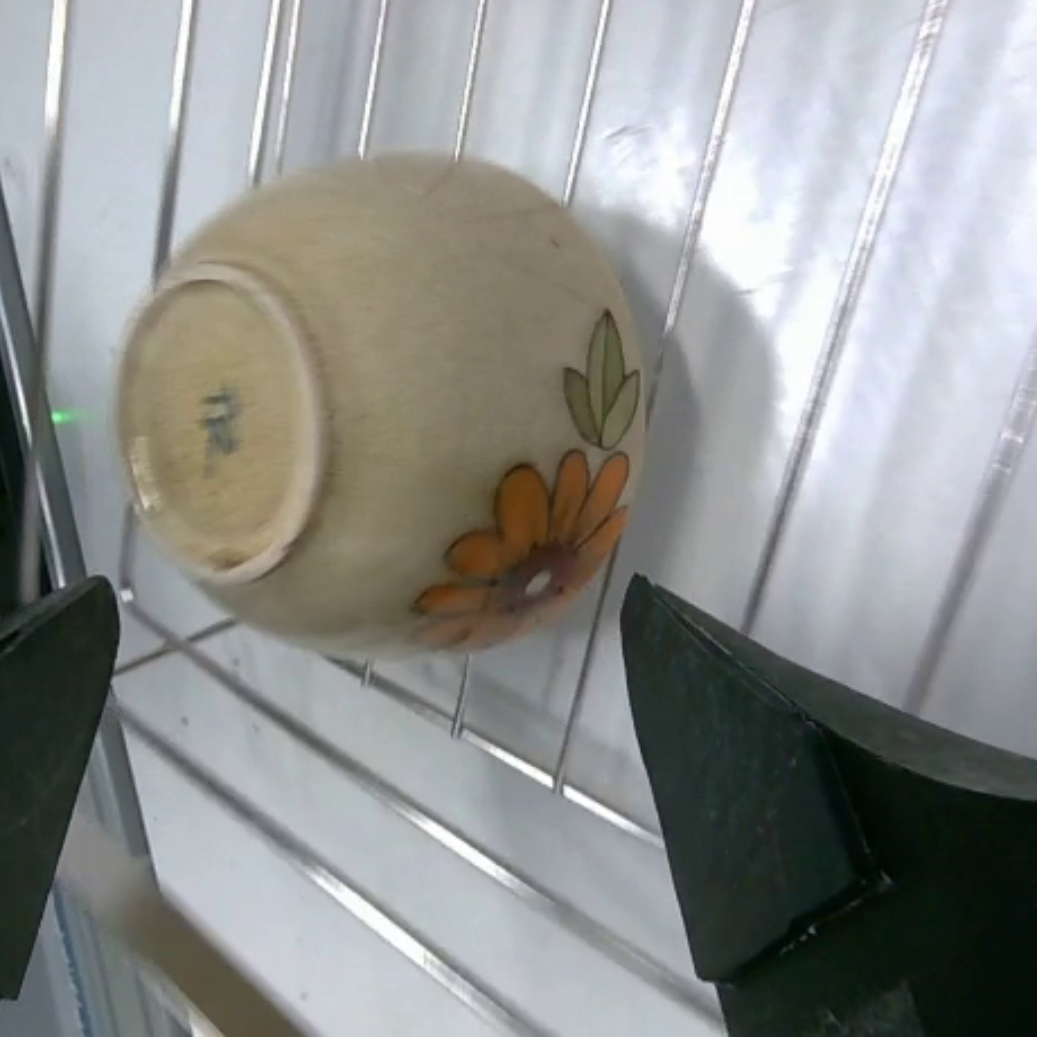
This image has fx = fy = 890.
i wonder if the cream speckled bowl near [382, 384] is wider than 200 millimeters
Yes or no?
No.

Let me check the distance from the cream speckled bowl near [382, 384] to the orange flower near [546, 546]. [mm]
roughly 47 millimeters

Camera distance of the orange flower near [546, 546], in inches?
Maybe 6.6 inches.

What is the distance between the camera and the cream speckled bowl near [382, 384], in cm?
Approximately 14.8 centimeters.

